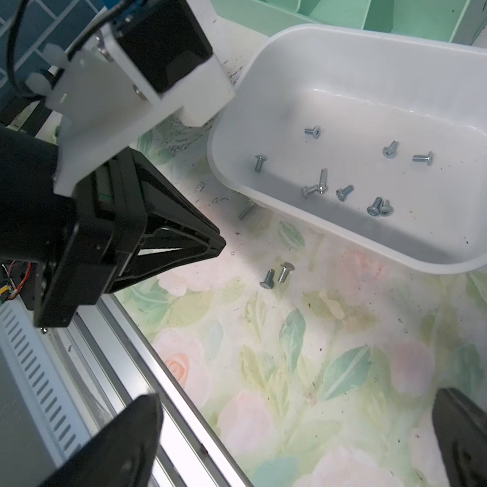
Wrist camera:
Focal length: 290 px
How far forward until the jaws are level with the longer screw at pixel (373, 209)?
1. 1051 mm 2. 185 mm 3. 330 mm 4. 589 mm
2

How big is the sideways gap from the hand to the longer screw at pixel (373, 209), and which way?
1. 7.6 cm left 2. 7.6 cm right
2

